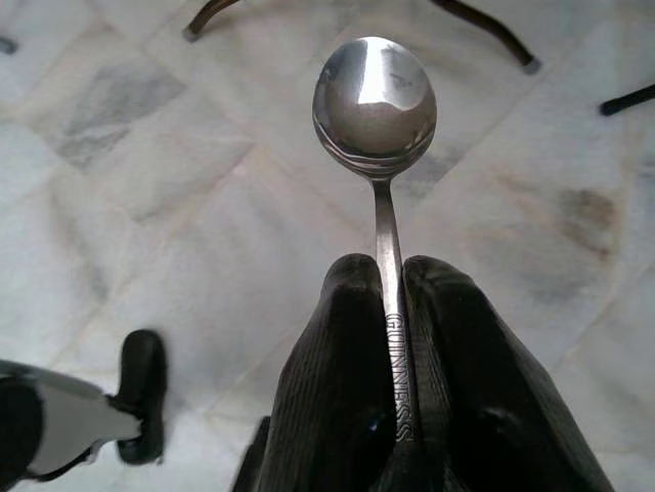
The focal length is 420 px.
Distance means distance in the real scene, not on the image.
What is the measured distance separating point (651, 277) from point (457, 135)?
0.364 meters

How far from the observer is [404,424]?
0.219 feet

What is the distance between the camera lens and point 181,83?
2.481 feet

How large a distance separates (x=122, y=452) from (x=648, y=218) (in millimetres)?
855

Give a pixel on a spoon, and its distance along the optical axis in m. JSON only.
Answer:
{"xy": [376, 96], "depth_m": 0.121}

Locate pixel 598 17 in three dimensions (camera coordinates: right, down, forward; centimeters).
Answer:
(54.4, -44.4, 82.5)

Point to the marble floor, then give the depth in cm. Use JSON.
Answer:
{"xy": [154, 185], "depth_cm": 70.5}

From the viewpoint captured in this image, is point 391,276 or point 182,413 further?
point 182,413

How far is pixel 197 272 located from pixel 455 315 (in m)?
0.645

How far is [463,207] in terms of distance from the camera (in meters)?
0.659

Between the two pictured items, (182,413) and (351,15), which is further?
(351,15)

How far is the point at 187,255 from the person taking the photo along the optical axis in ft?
2.209

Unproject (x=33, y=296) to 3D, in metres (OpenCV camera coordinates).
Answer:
(-0.487, 0.094, 0.678)

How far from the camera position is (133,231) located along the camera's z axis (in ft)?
2.261

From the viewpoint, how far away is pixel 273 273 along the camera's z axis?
0.657 meters

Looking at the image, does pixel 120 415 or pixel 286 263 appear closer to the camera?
pixel 120 415

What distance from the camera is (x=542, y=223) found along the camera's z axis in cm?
64.7

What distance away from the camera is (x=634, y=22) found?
824 millimetres

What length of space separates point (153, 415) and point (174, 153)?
423 mm
